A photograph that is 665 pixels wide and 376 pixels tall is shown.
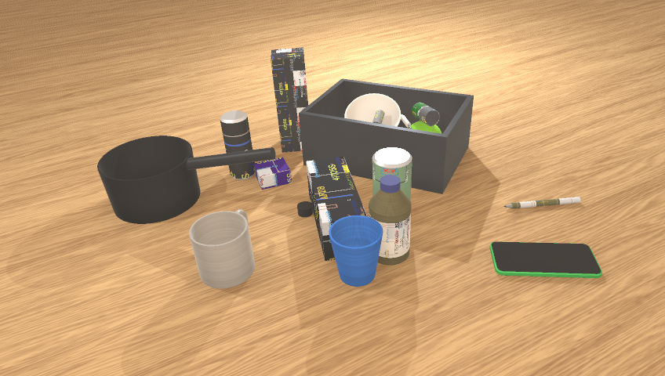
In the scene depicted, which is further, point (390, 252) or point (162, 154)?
point (162, 154)

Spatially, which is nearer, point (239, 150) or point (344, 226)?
point (344, 226)

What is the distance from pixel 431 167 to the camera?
36.90 inches

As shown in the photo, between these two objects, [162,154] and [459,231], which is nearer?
[459,231]

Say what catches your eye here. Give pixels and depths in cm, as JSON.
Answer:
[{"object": "bottle", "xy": [392, 220], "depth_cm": 75.1}, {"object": "cap", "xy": [304, 209], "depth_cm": 90.9}, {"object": "mug", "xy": [225, 257], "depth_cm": 74.3}, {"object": "phone", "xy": [544, 259], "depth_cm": 77.8}]

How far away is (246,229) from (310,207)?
181 mm

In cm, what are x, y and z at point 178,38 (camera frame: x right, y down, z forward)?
(-58.8, -57.0, 193.8)

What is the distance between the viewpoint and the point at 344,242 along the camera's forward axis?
0.783 metres

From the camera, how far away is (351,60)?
162.1cm

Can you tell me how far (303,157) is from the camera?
3.493 ft

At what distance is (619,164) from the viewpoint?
1011 mm

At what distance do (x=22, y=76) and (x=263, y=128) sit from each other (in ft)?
3.186

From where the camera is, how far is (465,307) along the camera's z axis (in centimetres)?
71.5

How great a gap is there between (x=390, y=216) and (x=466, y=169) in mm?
346

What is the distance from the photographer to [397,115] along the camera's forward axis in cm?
103.3

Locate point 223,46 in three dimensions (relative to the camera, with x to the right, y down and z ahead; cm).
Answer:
(-39.0, -50.8, 182.2)

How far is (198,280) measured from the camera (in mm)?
792

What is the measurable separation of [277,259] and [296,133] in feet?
1.204
